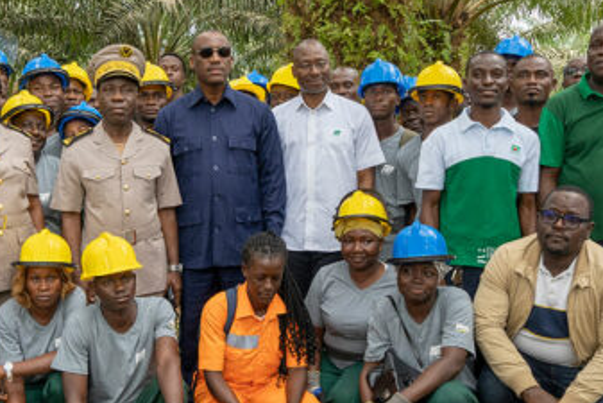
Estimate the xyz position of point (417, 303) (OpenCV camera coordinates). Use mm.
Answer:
(554, 492, 3986)

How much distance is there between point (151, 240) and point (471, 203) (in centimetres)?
169

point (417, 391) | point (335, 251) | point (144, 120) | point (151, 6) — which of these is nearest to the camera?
point (417, 391)

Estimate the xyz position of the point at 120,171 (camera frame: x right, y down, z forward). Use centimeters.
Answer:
(-95, -16, 423)

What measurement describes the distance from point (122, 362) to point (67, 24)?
1169 cm

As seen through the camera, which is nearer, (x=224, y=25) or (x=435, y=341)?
(x=435, y=341)

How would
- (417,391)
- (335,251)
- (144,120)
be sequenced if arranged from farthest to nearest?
(144,120) → (335,251) → (417,391)

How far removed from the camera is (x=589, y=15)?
12.5 metres

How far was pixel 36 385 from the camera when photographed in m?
4.08

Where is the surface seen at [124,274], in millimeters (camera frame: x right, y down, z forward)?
(-824, 341, 3726)

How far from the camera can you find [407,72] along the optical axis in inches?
246

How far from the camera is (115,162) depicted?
13.9 feet

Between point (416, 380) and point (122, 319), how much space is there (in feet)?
4.67

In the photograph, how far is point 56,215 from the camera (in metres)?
4.84

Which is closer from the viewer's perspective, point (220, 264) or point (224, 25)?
point (220, 264)

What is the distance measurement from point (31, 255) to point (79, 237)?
459 mm

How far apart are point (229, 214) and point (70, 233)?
86 centimetres

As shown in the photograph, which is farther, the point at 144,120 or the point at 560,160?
the point at 144,120

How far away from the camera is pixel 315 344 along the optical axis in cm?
424

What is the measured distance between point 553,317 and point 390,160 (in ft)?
4.85

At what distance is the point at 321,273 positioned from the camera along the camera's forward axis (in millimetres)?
4327

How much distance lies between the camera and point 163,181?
4354 mm

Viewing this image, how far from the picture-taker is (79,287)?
13.6 ft
